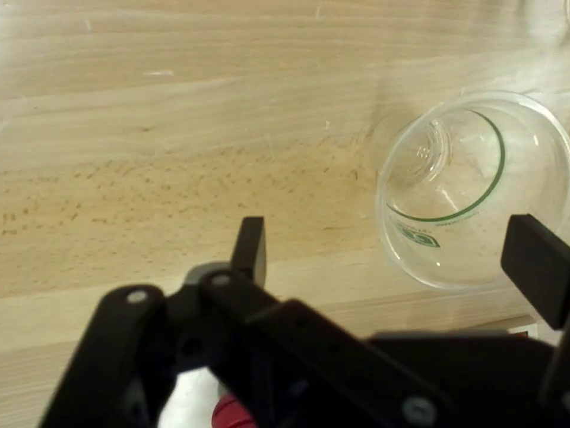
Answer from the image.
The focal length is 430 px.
**Checking: how far is point (279, 211) from point (186, 321), in m?**
about 0.195 m

**Measure the straight-line distance from point (107, 233) to point (294, 286). Report lengths in m.**
about 0.134 m

**How much distance separates the camera from point (294, 286), in m?**
about 0.323 m

**From the camera, how far is point (186, 321), in m?**
about 0.110 m

